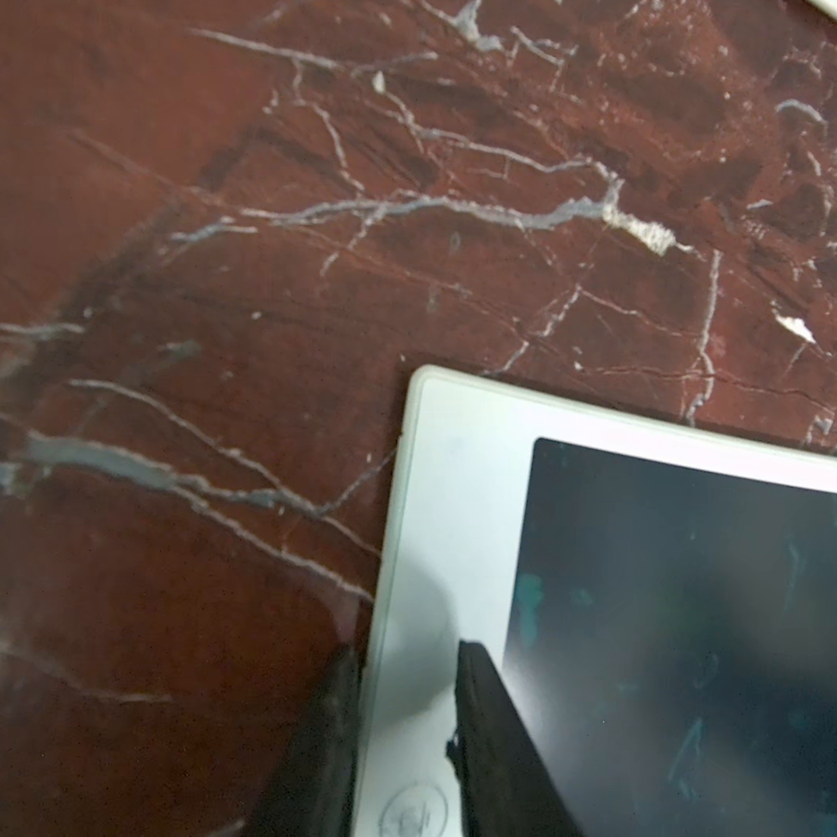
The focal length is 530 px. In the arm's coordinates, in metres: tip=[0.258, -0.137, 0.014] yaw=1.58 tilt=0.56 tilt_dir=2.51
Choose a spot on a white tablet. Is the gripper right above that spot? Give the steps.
White tablet: at (791, 641)
Spot straight below the gripper: (402, 658)
Gap right in the image: about 0.101 m
Gap up in the image: about -0.013 m (measured parallel to the ground, though from here the point appears above the landing spot)
Image right, in the arm's axes = (cos(yaw), sin(yaw)) = (cos(1.58), sin(1.58)) = (-0.009, 1.000)
Image up, in the arm's axes = (-sin(yaw), cos(yaw)) = (-1.000, -0.009)
Move = gap right * image right + gap up * image up = 0.101 * (-0.009, 1.000) + (-0.013) * (-1.000, -0.009) = (0.012, 0.101) m
Goal = tip + move = (0.258, -0.137) + (0.012, 0.101) = (0.270, -0.036) m
Distance to move = sqrt(0.012^2 + 0.101^2) = 0.102 m
Lined up (within 0.02 m)? 0.102 >= 0.02, so no
